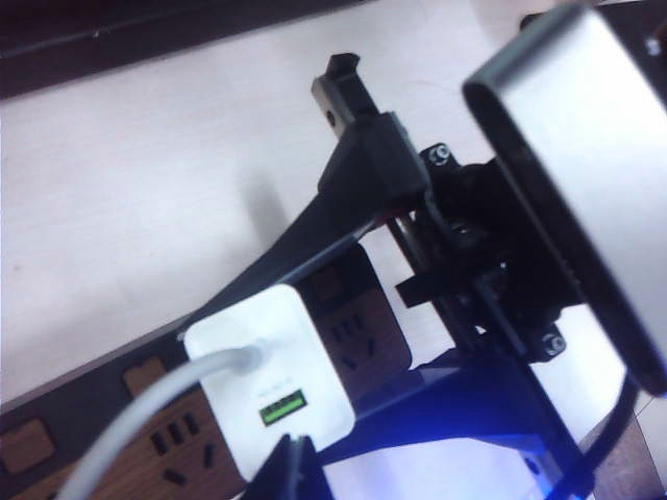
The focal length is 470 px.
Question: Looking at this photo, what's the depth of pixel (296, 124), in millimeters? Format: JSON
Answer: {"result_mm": 253}

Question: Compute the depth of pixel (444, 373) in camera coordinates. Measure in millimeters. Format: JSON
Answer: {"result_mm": 162}

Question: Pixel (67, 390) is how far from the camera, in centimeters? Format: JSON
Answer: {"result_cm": 16.2}

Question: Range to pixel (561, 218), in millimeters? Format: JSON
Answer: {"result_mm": 92}

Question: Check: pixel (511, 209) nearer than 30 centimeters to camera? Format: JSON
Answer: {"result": true}

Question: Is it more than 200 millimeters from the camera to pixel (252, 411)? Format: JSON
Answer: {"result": false}

